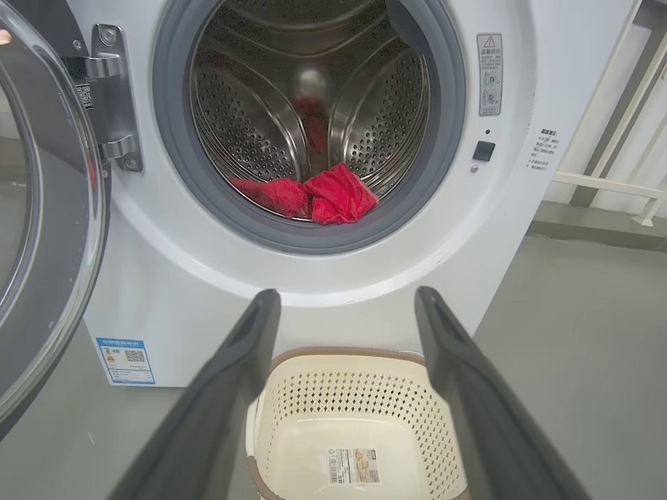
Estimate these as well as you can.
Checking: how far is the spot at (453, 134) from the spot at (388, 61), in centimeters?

28.4 cm

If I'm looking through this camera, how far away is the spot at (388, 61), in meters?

0.592 m

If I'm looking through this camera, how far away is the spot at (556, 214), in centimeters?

136.0 cm

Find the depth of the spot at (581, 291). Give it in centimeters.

103.2 cm

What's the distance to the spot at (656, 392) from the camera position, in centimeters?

72.2 cm

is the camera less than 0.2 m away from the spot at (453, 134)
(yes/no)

no

